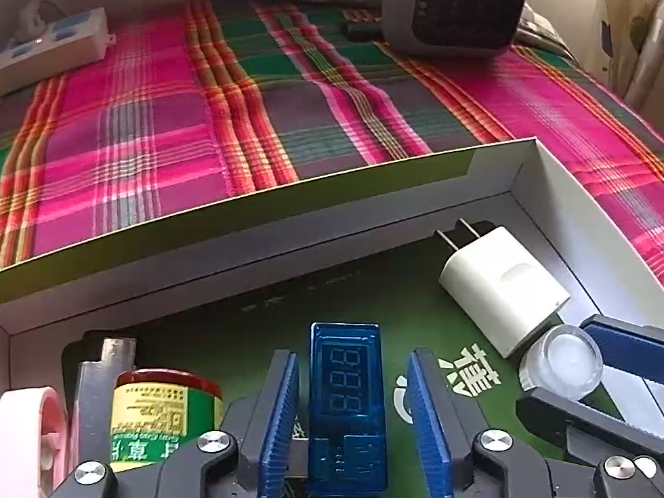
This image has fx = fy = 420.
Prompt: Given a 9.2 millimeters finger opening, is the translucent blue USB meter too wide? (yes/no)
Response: yes

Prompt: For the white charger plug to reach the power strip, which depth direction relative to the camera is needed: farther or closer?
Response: farther

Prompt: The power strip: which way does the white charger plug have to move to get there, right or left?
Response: left

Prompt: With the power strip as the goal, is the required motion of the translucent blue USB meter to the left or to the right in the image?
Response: left

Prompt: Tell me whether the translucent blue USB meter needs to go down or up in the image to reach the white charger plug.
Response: up

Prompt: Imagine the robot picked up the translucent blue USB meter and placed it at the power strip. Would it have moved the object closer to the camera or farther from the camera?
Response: farther

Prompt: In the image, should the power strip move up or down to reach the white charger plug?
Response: down

